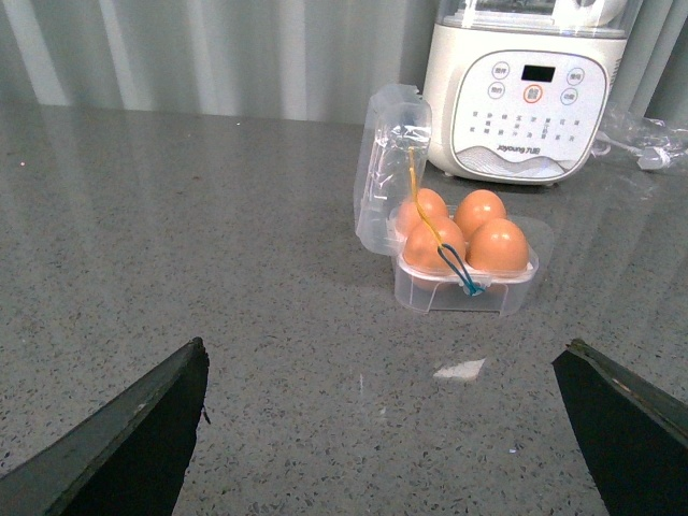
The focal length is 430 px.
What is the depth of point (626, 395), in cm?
7.9
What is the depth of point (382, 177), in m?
0.245
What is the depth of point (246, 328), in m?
0.281
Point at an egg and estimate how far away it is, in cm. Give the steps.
Position in the image: (498, 246)
Opposite edges: (469, 247), (528, 247)
Size in pixels = 528 - 469 = 59 px
Real size: about 3.9 cm
Depth = focal length * real size / size in pixels = 430 * 3.9 / 59 = 28.4 cm
